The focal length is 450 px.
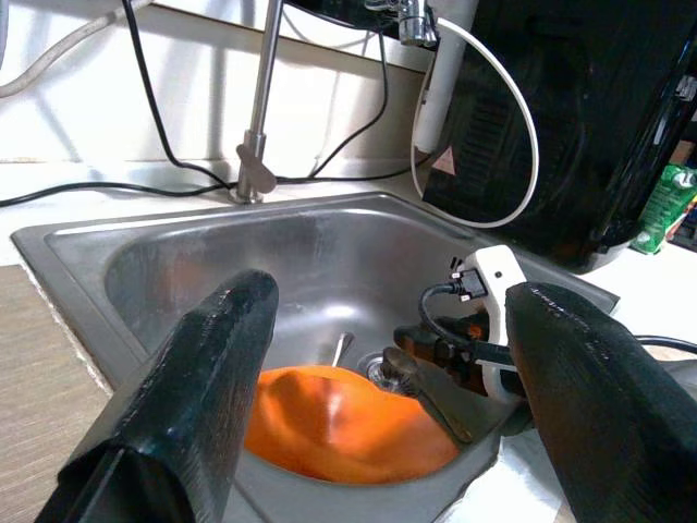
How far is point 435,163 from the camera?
72.2 cm

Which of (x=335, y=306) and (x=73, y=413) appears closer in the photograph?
(x=73, y=413)

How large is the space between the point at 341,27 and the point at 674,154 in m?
0.606

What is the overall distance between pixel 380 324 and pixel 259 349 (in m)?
0.630

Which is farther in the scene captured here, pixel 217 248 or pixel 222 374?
pixel 217 248

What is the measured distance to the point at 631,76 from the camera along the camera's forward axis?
0.526 meters

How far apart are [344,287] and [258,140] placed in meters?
0.274

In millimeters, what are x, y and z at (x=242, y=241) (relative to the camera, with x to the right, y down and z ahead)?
(-137, -26, 537)

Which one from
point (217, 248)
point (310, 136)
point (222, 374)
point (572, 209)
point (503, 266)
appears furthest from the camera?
point (310, 136)

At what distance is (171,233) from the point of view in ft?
1.504

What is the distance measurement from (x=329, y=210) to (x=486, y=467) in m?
0.438

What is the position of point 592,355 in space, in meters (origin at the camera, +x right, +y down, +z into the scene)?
(0.038, 0.015, 0.070)

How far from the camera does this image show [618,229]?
646 mm

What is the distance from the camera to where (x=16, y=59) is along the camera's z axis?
0.386 metres

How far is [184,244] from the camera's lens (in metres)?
0.474

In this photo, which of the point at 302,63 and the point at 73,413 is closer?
the point at 73,413

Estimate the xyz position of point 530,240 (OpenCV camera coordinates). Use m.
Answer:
(0.263, -0.033, 0.652)

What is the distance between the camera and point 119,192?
19.40 inches

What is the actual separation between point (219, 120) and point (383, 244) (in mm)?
298

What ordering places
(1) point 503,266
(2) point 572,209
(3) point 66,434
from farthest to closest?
1. (2) point 572,209
2. (1) point 503,266
3. (3) point 66,434

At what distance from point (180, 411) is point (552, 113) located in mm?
644

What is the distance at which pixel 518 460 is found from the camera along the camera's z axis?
0.268 m

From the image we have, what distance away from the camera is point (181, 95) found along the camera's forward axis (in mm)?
510
